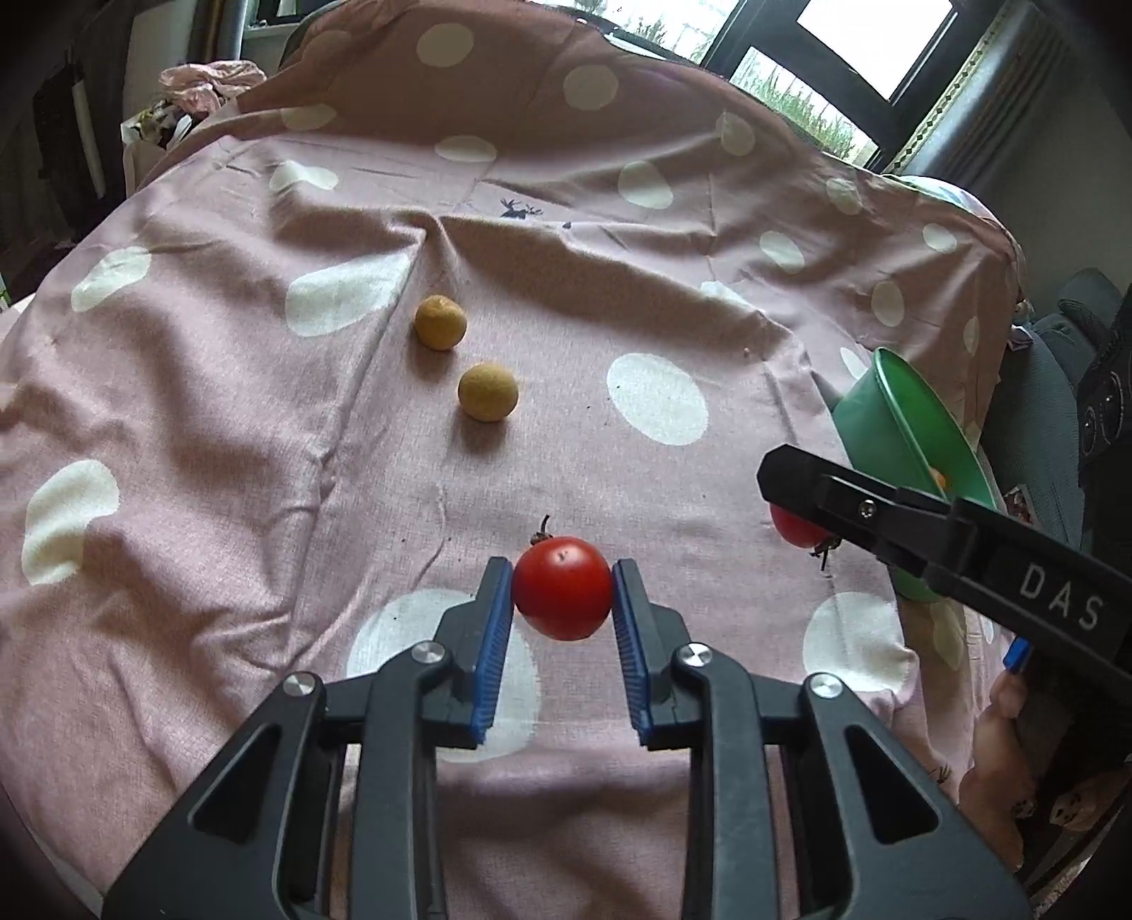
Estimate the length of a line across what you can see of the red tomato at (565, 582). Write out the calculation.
True size ~ 2.8 cm
Edge pixels: (536, 629), (591, 544)
Apparent size = sqrt((591 - 536)**2 + (629 - 544)**2) = 101 px
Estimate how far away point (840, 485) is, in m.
0.097
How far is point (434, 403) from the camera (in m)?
0.189
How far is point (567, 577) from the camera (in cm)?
10.8
